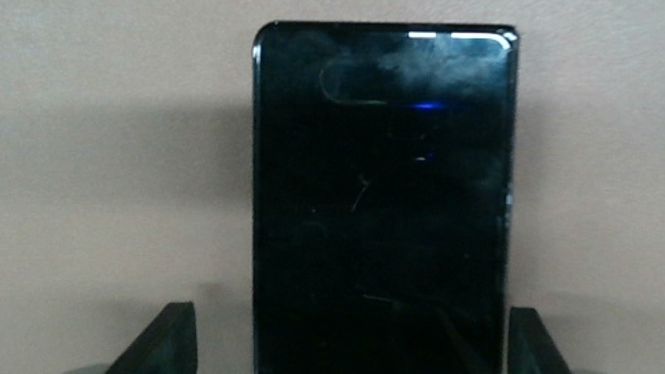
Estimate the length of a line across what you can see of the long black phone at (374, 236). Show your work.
True size ~ 6.6 cm
Edges: (252, 236), (508, 236)
Size in pixels = 508 - 252 = 256 px
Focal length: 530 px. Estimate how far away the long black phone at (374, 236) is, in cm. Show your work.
Depth = focal length * true size / size in pixels = 530 * 6.6 / 256 = 13.7 cm
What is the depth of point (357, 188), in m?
0.14
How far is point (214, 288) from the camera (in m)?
0.17
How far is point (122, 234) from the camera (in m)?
0.17
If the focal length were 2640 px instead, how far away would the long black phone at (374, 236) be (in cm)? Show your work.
Depth = focal length * true size / size in pixels = 2640 * 6.6 / 256 = 68.1 cm
